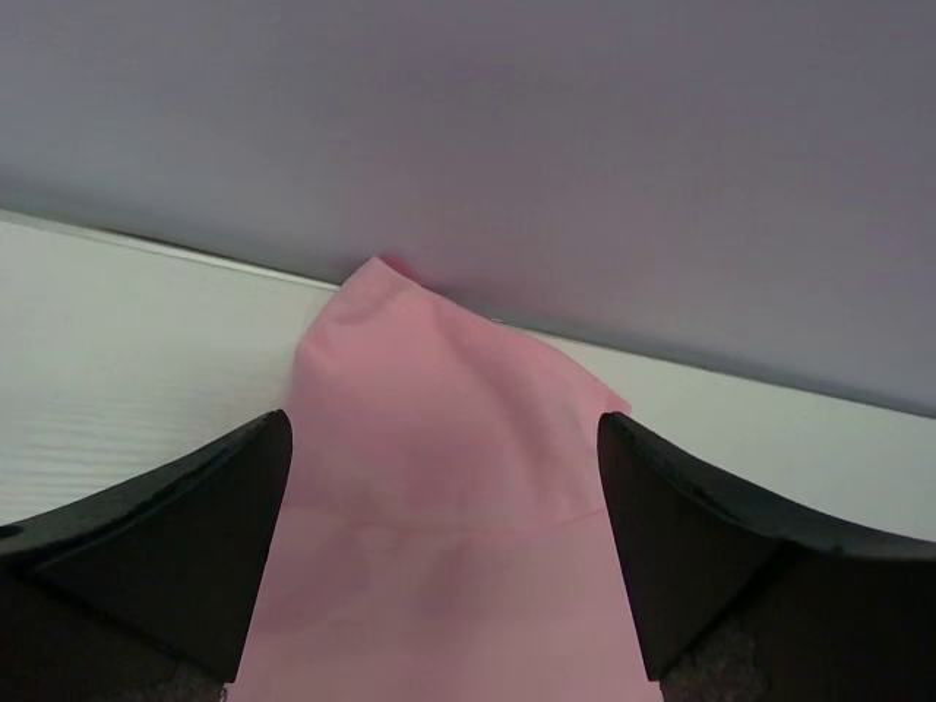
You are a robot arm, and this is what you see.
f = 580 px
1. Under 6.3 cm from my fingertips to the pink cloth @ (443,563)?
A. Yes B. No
B
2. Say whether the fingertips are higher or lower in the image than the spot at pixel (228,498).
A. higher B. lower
A
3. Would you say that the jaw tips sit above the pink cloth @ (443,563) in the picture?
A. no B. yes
B
